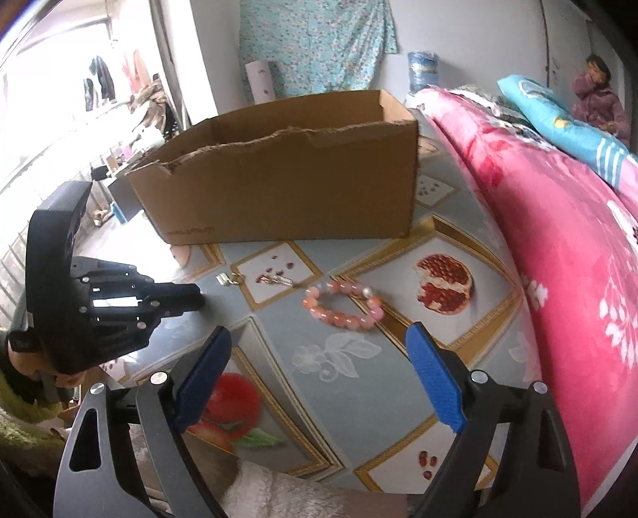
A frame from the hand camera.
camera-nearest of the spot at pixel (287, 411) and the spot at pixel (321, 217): spot at pixel (287, 411)
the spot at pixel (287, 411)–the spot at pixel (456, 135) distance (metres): 0.60
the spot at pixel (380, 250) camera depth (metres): 0.22
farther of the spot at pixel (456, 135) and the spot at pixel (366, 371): spot at pixel (456, 135)
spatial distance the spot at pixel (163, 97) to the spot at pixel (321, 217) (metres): 2.24
